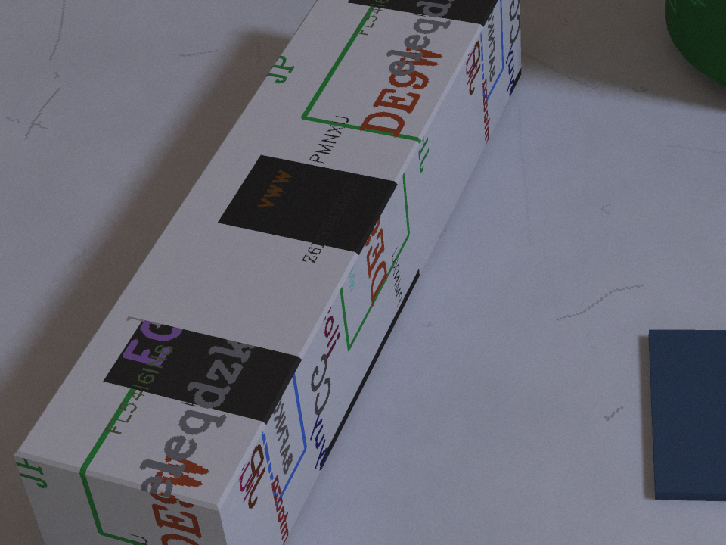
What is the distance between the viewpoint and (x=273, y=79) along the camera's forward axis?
0.43 m

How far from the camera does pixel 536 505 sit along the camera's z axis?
0.38 metres

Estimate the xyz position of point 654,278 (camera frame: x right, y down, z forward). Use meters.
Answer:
(0.072, 0.001, 0.422)

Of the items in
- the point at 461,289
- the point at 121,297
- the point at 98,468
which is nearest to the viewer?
the point at 98,468

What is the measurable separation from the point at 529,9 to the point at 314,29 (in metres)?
0.09

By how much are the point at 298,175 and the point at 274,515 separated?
84 millimetres

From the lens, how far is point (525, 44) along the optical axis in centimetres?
49.4

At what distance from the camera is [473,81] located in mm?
438

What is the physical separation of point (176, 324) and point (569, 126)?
0.15 m

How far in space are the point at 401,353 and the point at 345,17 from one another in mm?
93

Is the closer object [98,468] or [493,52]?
[98,468]

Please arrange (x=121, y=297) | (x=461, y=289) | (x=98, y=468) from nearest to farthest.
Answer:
(x=98, y=468) → (x=121, y=297) → (x=461, y=289)

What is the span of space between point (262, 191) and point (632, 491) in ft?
0.36

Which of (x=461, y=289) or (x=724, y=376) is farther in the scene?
(x=461, y=289)

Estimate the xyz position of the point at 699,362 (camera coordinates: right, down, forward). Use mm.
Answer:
(79, 21, 397)

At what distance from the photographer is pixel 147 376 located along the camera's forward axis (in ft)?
1.18

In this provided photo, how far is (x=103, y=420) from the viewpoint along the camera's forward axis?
0.35 m

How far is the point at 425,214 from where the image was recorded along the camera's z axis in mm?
422

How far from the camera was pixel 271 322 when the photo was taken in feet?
1.20

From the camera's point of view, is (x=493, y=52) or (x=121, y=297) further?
(x=493, y=52)

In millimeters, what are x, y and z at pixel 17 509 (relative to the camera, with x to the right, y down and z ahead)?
(-79, 54, 387)

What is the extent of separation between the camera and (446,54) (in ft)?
1.41

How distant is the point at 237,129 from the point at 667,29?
0.15m
